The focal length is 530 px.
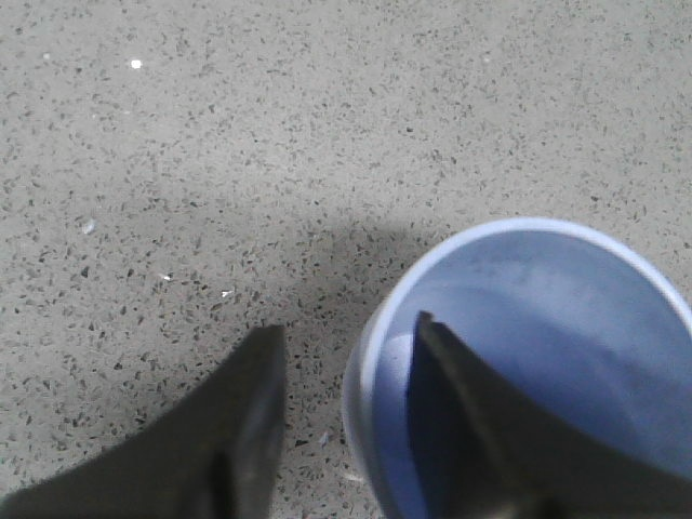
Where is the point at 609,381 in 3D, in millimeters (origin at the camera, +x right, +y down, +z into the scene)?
(69, 38, 140)

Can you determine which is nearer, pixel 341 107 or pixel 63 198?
pixel 63 198

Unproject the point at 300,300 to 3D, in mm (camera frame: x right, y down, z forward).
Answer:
(-19, 26, 209)

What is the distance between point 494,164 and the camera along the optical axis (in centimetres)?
24.4

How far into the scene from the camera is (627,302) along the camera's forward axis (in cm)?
13.1

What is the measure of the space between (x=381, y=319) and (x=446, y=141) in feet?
0.489

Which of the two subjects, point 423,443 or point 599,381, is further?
point 599,381

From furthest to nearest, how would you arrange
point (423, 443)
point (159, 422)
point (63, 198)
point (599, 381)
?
1. point (63, 198)
2. point (599, 381)
3. point (423, 443)
4. point (159, 422)

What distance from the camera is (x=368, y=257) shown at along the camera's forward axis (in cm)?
22.0

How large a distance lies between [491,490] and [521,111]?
215mm

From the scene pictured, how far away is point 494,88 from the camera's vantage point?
257mm

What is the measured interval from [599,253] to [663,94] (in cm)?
19.8

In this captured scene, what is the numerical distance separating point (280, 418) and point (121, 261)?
0.120 m

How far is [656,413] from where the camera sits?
0.420 feet

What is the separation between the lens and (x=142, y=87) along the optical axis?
22.4 cm

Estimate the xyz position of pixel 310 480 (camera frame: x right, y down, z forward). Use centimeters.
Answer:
(-1.3, 8.8, 19.1)

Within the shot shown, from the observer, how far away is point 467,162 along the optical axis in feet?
0.794

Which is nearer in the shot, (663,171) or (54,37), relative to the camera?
(54,37)

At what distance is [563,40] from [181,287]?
223 millimetres

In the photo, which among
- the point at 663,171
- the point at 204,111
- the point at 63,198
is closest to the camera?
the point at 63,198

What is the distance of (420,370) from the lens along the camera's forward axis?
0.111 m

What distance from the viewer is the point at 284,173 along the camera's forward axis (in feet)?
0.735

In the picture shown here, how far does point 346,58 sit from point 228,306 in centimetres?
12.6
